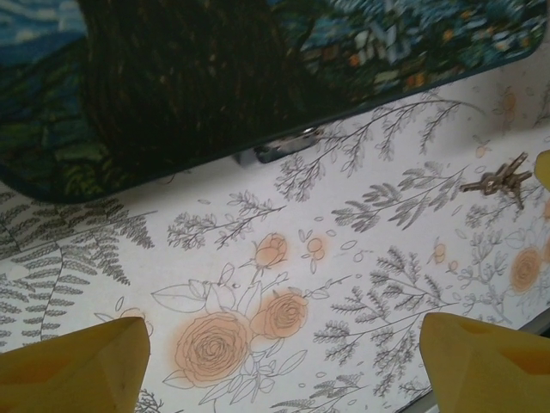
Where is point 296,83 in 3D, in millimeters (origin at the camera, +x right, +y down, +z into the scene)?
(5, -31, 83)

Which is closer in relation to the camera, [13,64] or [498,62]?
[13,64]

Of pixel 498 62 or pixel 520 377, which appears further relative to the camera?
pixel 498 62

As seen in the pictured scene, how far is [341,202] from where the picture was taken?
18.9 centimetres

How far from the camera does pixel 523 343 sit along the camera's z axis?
71 mm

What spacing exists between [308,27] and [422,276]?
192 millimetres

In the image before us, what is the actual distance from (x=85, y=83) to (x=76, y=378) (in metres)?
0.057

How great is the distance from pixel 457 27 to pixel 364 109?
1.69 inches

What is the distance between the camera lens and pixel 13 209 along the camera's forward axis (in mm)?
127

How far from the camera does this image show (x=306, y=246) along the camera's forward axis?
0.603 ft

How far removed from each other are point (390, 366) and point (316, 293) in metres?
0.088

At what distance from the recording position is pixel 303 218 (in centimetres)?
18.0

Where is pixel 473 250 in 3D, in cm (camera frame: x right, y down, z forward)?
(14.3, 3.2, 24.3)

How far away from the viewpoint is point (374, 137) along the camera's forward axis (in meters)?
0.191

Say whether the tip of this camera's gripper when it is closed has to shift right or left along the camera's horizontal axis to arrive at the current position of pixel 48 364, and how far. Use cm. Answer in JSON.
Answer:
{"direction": "left", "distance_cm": 5.1}

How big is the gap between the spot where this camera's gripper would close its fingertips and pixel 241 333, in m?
0.091

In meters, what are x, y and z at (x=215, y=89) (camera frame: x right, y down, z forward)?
(-0.014, -0.026, 0.075)

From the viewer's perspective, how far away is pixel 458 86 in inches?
8.32

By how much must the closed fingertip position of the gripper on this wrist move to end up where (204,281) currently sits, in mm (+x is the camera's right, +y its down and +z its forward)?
(-38, 2, 69)

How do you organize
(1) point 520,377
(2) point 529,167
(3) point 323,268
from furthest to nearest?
(2) point 529,167
(3) point 323,268
(1) point 520,377

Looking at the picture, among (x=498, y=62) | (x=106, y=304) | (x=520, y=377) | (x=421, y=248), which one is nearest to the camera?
(x=520, y=377)

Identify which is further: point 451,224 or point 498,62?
point 451,224

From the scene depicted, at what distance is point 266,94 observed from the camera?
8.0cm

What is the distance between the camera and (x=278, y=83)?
8.1 centimetres

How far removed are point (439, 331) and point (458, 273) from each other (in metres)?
0.182

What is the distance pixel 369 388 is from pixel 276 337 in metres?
0.087

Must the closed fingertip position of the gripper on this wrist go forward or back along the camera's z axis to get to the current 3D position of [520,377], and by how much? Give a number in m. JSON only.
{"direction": "back", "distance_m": 0.035}
